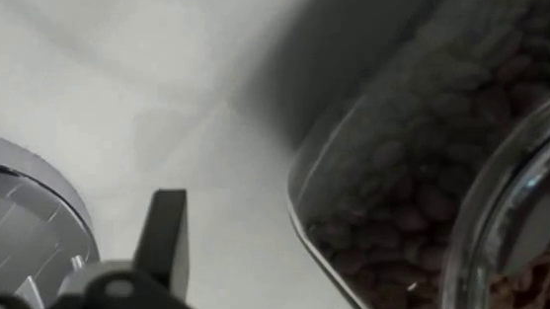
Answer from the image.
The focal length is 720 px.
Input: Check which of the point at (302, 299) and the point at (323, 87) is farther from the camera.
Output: point at (302, 299)
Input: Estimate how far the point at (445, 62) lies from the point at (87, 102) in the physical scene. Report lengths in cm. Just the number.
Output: 11.7
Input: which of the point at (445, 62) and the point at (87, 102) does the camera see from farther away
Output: point at (87, 102)
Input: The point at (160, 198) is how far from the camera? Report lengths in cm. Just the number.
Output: 14.7
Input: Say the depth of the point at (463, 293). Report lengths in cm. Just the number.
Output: 16.4
